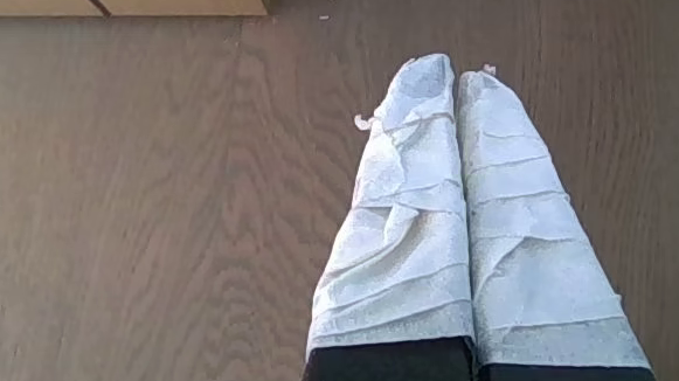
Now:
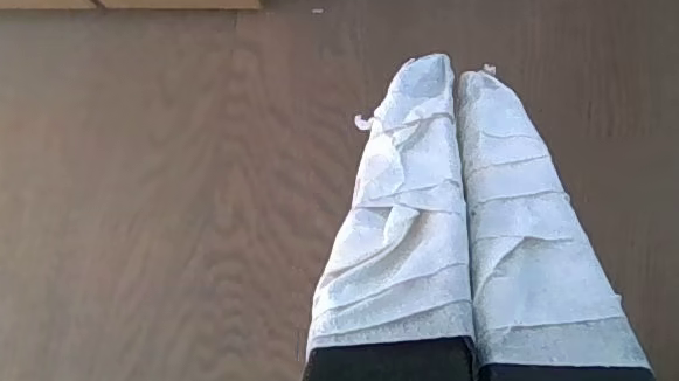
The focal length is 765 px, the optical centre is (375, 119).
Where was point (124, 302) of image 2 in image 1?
[132, 308]
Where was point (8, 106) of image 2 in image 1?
[18, 113]
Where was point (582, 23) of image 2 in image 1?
[589, 29]
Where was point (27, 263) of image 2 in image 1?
[36, 269]
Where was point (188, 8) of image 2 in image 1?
[196, 15]
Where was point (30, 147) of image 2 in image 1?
[40, 154]
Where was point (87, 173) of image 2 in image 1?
[95, 180]
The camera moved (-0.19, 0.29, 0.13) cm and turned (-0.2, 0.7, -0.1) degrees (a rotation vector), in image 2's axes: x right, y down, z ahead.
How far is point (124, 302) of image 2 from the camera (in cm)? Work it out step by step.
Same point in image 1: (132, 308)
Lens distortion: small
Without the rotation = (132, 308) rotated by (0.2, -0.7, 0.1) degrees = (122, 305)
Shift in y = 305 - 302 = 3 px, too small to triangulate
Depth ≈ 65.9 cm
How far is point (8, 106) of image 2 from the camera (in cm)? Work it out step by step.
Same point in image 1: (18, 113)
Lens distortion: small
Without the rotation = (18, 113) rotated by (0.2, -0.7, 0.1) degrees = (7, 110)
Shift in y = 110 - 106 = 4 px, too small to triangulate
Depth ≈ 71.4 cm
